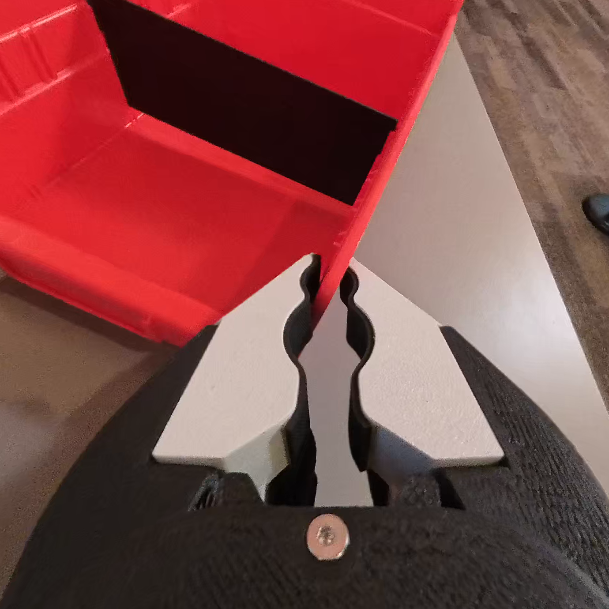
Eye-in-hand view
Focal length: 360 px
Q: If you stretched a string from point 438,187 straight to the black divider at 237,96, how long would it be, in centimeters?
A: Roughly 17.9 cm
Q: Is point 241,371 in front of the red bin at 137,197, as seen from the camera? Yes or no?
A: Yes
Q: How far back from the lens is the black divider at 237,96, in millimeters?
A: Roughly 209 mm
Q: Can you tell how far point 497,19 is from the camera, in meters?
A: Roughly 2.286 m
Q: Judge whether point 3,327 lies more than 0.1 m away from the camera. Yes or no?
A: Yes
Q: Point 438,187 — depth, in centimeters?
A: Roughly 29.6 cm
